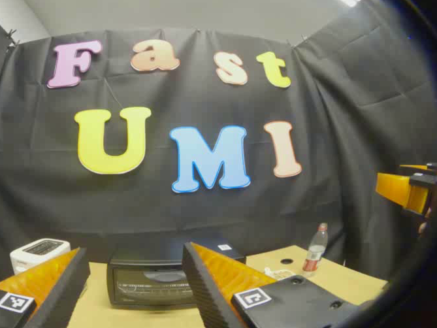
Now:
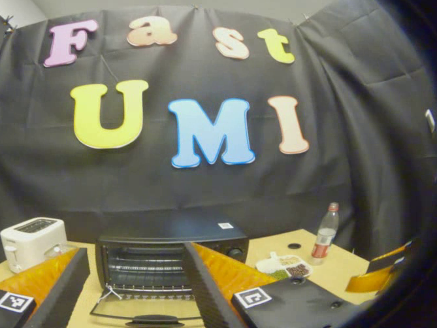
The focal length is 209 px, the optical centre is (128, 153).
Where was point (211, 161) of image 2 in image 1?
[209, 185]
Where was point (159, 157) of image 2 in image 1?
[160, 182]
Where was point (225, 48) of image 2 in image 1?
[225, 74]
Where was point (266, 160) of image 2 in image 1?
[261, 184]
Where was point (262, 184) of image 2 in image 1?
[257, 206]
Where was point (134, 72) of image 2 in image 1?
[138, 98]
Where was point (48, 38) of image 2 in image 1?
[52, 58]
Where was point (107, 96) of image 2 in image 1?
[110, 122]
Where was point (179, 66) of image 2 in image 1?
[181, 92]
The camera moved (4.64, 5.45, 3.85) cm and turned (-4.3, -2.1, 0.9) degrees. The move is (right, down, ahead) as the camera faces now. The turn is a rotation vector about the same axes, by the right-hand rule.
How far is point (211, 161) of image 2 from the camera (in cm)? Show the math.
In image 1: (209, 185)
Lens distortion: too large to triangulate
Depth ≈ 81.7 cm
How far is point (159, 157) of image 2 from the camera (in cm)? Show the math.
In image 1: (160, 182)
Lens distortion: small
Corrected for the turn = (160, 182) rotated by (4.3, 2.1, -0.9) degrees = (168, 166)
Shift in x = 168 − 159 = 9 px, too small to triangulate
Depth ≈ 84.8 cm
